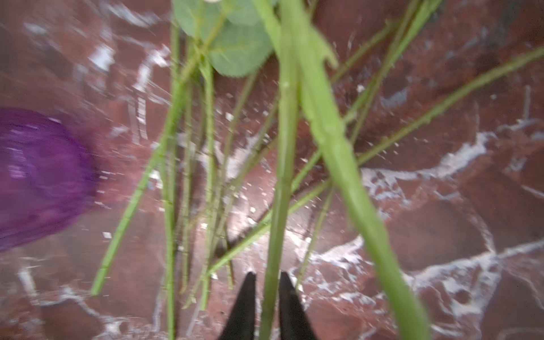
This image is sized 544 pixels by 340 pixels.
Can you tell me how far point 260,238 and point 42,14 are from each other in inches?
10.18

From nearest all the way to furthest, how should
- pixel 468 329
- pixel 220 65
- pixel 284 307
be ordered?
1. pixel 284 307
2. pixel 220 65
3. pixel 468 329

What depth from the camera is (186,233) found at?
18.3cm

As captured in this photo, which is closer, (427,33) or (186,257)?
(427,33)

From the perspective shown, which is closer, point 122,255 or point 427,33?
point 427,33

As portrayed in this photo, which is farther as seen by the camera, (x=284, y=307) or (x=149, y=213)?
(x=149, y=213)

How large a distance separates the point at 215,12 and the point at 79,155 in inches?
6.89

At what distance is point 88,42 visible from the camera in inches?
6.33

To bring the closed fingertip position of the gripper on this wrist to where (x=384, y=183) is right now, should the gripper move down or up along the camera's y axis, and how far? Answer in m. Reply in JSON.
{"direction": "up", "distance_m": 0.042}

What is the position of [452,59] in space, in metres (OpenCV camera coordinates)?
(0.124, -0.069, 0.126)

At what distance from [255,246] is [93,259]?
18.3 centimetres

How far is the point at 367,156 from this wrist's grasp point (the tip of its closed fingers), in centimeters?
10.9

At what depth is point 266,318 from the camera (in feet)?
0.30

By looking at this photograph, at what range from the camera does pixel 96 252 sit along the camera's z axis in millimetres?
206

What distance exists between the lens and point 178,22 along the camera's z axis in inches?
4.32

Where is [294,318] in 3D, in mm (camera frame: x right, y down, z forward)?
(10, 47, 65)

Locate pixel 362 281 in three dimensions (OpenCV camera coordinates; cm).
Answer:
(8.5, 9.0, 16.7)

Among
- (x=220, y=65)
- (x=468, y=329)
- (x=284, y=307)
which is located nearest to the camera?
(x=284, y=307)

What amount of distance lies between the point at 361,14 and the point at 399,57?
0.122ft

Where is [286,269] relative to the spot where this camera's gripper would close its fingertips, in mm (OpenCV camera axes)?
(21, 33, 80)

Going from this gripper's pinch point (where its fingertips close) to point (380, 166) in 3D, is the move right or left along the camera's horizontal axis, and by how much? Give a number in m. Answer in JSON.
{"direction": "right", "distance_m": 0.089}

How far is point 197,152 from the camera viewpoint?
165 millimetres

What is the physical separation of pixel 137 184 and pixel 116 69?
3.71 inches

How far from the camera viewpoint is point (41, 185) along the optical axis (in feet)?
0.53

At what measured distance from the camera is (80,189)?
180 mm

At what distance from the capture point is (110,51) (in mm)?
160

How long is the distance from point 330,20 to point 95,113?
8.19 inches
